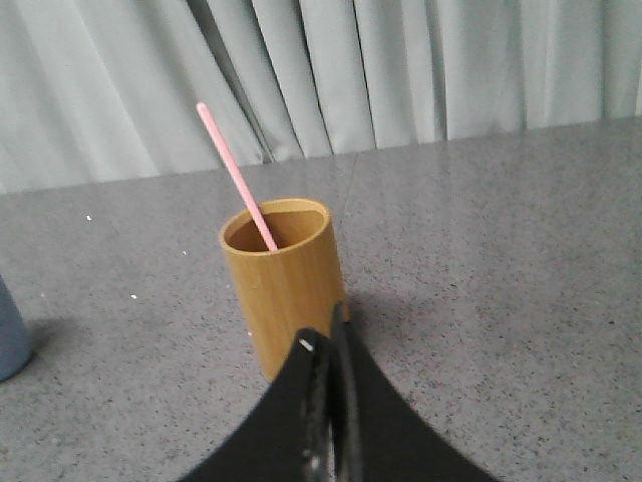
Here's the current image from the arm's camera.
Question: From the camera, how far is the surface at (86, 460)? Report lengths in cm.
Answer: The surface at (86, 460) sits about 37.0 cm away.

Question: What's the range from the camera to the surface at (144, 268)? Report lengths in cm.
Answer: Roughly 60.0 cm.

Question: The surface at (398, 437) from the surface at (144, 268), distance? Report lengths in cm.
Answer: I get 57.4 cm.

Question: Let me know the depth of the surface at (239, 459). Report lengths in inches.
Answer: Around 2.6 in.

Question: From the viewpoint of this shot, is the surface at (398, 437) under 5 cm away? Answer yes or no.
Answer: No

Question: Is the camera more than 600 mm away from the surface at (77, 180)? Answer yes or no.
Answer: Yes

